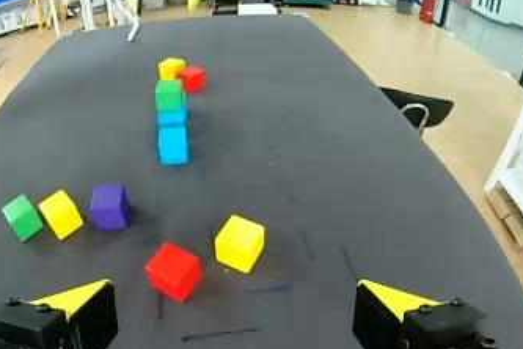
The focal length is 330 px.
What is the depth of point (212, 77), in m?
0.531
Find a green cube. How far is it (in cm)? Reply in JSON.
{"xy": [21, 217], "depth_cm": 26.6}
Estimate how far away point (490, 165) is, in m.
1.571
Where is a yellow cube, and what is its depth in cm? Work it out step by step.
Position in the image: (239, 244)
Edges: (228, 267), (251, 220)
Size in the image = sqrt((251 - 228)^2 + (267 - 220)^2) = 52 px
Actual size: about 4.3 cm
Distance from the camera = focal length * actual size / size in the image = 330 * 4.3 / 52 = 27.3 cm
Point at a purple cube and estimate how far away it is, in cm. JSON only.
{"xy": [109, 205], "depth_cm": 28.0}
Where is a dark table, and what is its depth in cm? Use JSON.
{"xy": [363, 165], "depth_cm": 36.8}
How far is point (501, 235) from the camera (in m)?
1.178
